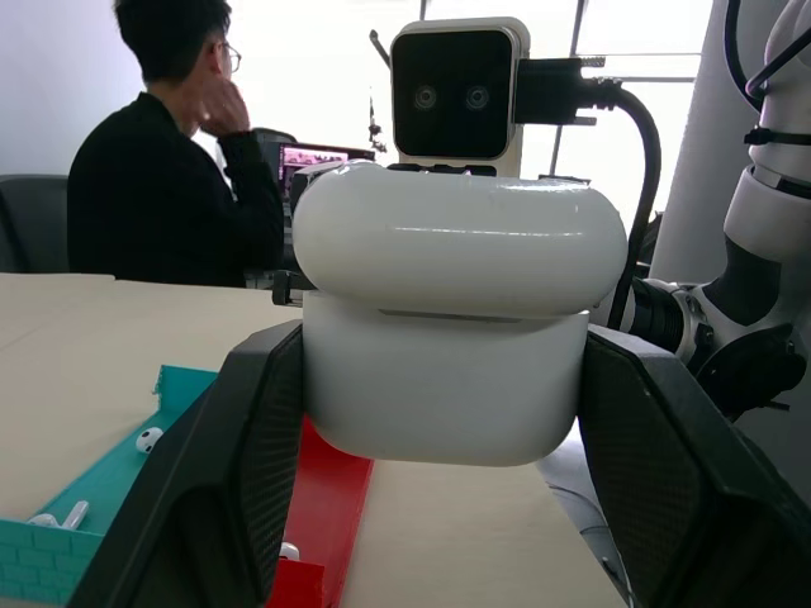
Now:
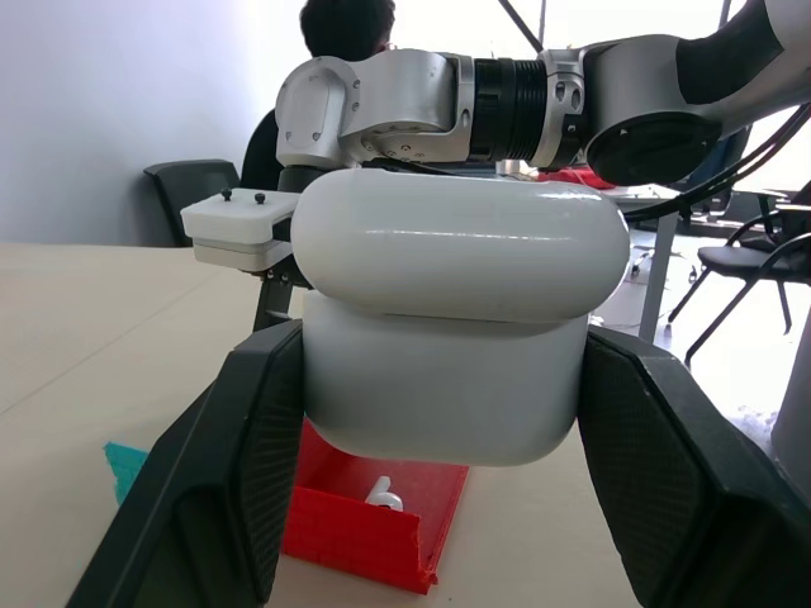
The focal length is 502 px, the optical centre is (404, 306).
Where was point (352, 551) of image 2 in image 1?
out of view
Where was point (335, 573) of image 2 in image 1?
out of view
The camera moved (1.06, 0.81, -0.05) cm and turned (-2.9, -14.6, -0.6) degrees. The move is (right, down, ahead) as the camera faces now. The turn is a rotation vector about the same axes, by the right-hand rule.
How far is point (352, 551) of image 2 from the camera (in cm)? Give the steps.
Same point in image 1: out of view, so can't triangulate
Depth by eye ≈ 21.8 cm
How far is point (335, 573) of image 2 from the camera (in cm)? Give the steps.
Same point in image 1: out of view, so can't triangulate
Depth by eye ≈ 23.1 cm
